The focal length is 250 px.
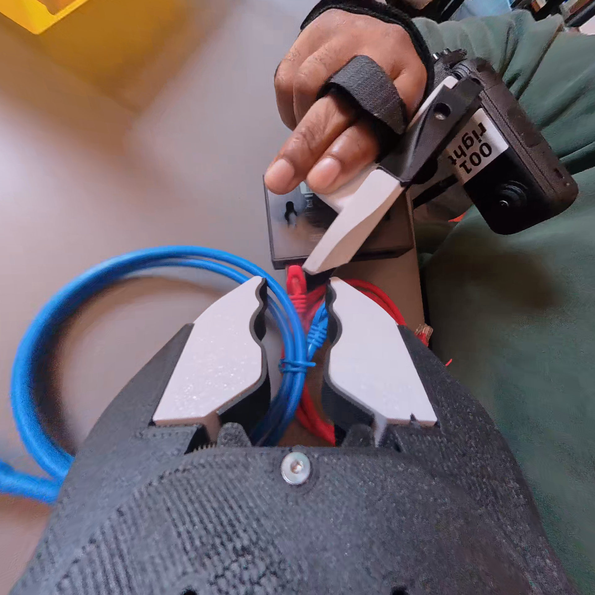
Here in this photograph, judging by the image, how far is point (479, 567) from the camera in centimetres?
3.9

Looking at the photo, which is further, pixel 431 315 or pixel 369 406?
pixel 431 315

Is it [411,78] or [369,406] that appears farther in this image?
[411,78]

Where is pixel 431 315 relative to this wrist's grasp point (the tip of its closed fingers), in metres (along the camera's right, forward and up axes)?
(0.141, 0.117, -0.028)

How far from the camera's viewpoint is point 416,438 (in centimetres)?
5.9

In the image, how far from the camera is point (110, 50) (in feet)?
0.544

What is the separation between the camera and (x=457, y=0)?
231.0 cm

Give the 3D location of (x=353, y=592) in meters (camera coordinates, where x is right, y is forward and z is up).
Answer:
(0.008, 0.036, -0.043)

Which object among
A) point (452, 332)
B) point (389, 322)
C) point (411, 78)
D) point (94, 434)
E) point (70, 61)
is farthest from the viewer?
point (452, 332)

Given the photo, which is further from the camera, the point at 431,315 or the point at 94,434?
the point at 431,315

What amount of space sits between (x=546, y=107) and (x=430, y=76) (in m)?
0.208

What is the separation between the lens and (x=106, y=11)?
171mm

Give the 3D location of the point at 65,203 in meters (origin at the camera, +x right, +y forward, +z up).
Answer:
(-0.124, 0.133, 0.050)

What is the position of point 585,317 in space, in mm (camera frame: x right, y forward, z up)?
(213, 184, -15)

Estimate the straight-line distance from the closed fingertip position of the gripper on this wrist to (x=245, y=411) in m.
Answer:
0.086

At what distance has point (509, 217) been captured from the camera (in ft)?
0.554

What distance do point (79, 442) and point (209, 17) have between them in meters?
0.326

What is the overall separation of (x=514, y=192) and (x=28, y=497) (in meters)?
0.295

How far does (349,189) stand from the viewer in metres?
0.121

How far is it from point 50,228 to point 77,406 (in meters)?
0.090

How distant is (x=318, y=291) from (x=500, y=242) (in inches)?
8.08

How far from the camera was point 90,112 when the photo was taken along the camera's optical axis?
15.0 centimetres

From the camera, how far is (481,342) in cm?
22.5

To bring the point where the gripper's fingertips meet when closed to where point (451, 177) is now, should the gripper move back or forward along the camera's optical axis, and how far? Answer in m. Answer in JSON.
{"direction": "forward", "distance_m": 0.478}

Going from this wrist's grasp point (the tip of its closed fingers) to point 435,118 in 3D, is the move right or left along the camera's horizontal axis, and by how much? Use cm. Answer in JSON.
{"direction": "right", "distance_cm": 6.1}

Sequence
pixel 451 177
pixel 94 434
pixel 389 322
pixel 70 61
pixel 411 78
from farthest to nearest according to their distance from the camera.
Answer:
1. pixel 451 177
2. pixel 70 61
3. pixel 411 78
4. pixel 389 322
5. pixel 94 434

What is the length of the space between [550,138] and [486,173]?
0.167m
